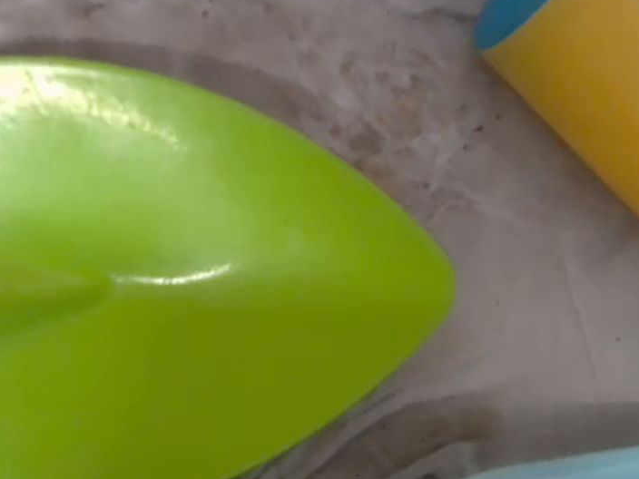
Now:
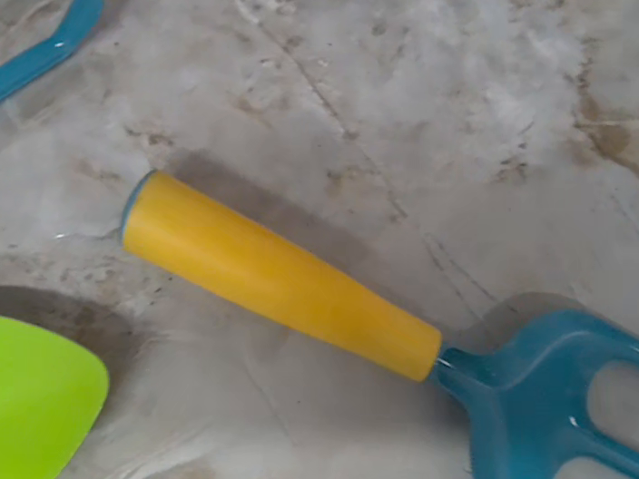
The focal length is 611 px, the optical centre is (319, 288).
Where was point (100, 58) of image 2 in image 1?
out of view
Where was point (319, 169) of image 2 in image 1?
out of view
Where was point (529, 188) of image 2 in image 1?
out of view
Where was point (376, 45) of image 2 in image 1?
out of view
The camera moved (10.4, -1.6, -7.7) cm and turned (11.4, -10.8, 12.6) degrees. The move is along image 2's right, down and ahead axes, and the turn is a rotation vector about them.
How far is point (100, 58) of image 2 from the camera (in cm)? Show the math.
Match in image 1: out of view, so can't triangulate
Estimated depth ≈ 20.5 cm
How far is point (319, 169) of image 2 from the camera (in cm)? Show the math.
Match in image 1: out of view, so can't triangulate
Estimated depth ≈ 20.7 cm
